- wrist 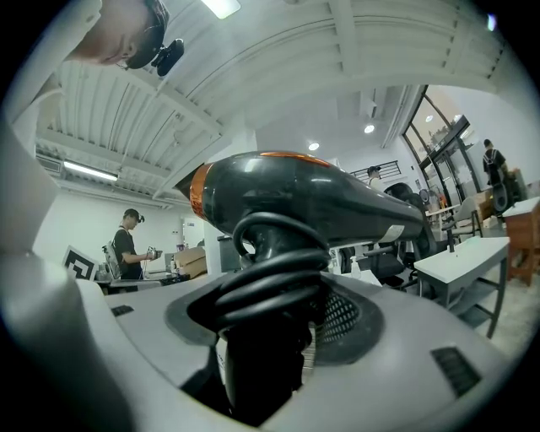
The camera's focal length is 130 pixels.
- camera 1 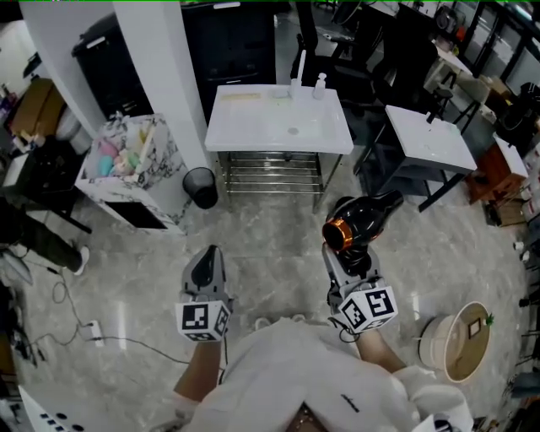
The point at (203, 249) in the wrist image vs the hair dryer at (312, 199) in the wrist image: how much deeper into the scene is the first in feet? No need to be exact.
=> approximately 7 ft
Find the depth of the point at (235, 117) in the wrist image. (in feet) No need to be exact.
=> approximately 5 ft
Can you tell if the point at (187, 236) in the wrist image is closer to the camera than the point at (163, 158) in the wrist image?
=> no
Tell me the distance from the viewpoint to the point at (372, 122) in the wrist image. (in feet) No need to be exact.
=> approximately 15 ft
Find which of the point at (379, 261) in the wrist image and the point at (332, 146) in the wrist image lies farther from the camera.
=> the point at (332, 146) in the wrist image
